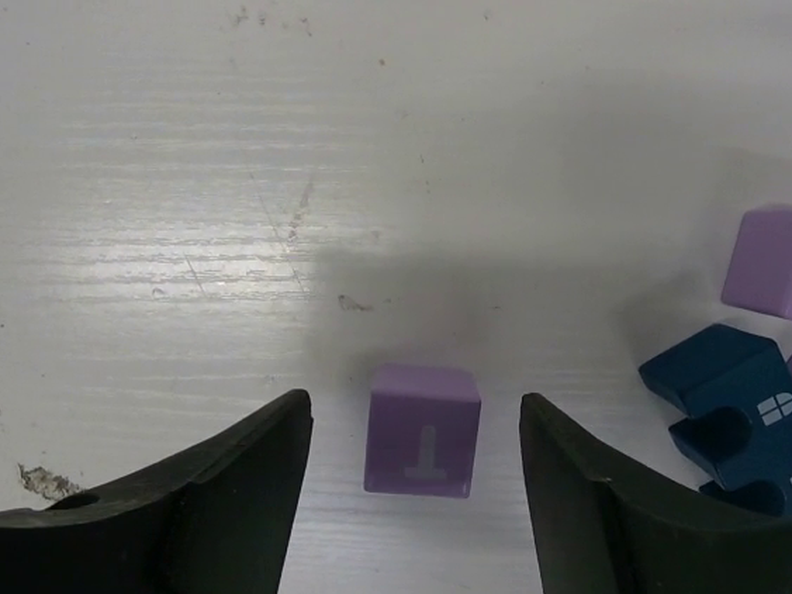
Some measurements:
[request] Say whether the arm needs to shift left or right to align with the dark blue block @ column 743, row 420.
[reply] right
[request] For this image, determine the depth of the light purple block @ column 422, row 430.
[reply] 141mm
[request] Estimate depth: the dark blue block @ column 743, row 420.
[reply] 152mm
